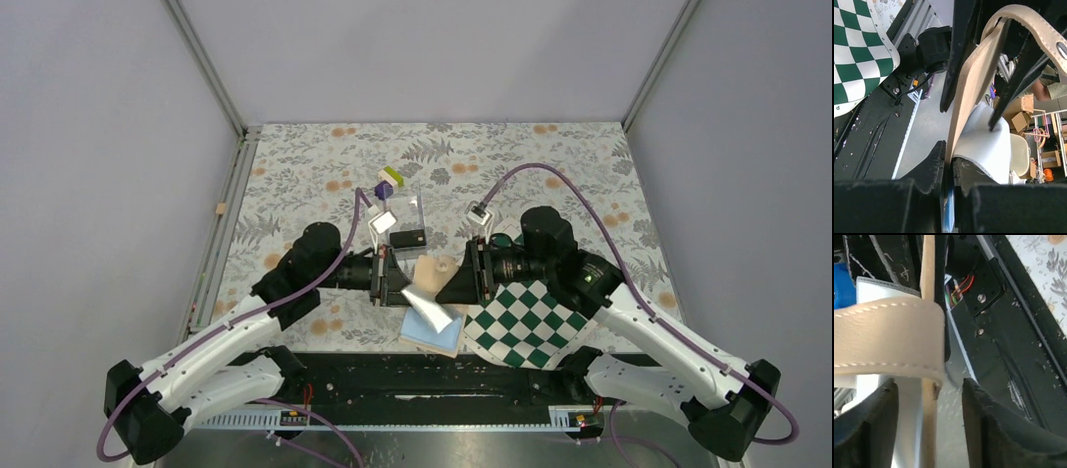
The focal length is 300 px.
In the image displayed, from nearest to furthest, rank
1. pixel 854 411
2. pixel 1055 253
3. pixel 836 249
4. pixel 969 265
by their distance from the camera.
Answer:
pixel 854 411 < pixel 836 249 < pixel 1055 253 < pixel 969 265

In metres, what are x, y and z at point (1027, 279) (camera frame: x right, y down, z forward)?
(0.113, -0.106, 0.446)

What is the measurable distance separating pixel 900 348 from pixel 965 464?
0.40 m

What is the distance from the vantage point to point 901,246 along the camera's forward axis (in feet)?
0.47

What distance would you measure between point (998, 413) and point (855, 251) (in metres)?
0.12

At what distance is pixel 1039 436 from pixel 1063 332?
343 millimetres

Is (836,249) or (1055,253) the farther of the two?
(1055,253)

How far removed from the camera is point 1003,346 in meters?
0.45

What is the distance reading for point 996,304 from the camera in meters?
0.48

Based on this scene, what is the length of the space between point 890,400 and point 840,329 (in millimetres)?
37

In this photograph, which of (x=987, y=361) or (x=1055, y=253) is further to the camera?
(x=987, y=361)

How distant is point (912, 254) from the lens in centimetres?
15.0

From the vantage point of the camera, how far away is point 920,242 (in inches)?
5.78

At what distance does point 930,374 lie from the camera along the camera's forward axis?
122 millimetres

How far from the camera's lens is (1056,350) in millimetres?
397

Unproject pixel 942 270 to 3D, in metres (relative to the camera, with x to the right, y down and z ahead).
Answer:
(-0.005, -0.042, 0.155)

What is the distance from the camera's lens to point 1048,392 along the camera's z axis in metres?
0.39

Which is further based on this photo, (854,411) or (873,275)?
(873,275)

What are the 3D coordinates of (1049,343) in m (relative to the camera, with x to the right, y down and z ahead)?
(0.130, -0.010, 0.406)

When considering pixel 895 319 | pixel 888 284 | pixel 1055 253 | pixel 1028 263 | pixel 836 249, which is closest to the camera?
pixel 895 319

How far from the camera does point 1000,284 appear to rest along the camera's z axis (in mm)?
471

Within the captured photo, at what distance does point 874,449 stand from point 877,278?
109 mm

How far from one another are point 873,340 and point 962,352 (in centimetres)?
40.3
